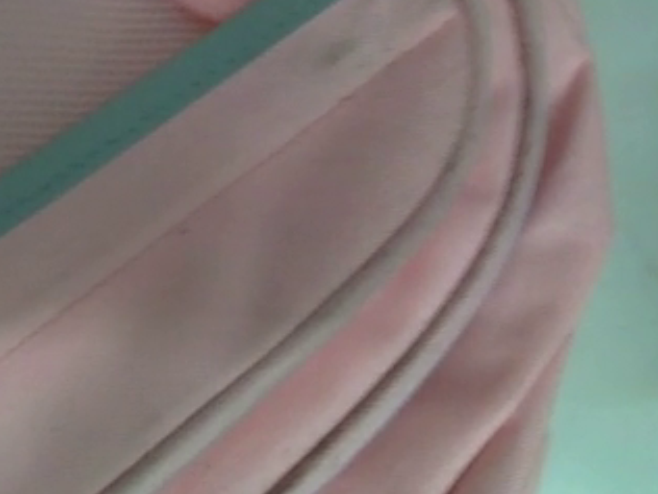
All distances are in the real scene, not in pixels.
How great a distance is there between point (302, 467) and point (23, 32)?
10.2 centimetres

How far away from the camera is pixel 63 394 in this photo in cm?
15.8

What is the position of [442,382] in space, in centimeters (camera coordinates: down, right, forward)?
(2.9, 2.5, 18.1)

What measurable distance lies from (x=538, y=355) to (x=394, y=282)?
0.119ft

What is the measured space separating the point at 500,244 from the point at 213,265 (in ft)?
0.215

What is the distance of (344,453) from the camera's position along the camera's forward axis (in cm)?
17.2

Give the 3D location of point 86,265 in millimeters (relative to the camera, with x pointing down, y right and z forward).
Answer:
(3, -46, 156)

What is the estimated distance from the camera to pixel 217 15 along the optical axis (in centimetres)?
15.9

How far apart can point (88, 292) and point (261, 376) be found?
0.037m

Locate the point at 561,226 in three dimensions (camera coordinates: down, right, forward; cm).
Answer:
(-0.5, 5.4, 19.2)

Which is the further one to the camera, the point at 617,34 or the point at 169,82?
the point at 617,34

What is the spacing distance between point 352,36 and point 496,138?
42 millimetres

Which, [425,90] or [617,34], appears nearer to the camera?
[425,90]

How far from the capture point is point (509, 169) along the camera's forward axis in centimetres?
18.8

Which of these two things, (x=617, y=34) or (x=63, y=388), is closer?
(x=63, y=388)

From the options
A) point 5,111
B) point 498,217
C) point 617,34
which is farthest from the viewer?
point 617,34

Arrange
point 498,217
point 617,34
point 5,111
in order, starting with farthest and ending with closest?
point 617,34 → point 498,217 → point 5,111

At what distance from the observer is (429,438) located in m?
0.182

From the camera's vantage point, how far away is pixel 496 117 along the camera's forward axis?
0.601ft

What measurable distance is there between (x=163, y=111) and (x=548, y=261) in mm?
93

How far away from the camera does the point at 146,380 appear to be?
0.162 metres

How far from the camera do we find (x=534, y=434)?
187 millimetres

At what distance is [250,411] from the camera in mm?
168
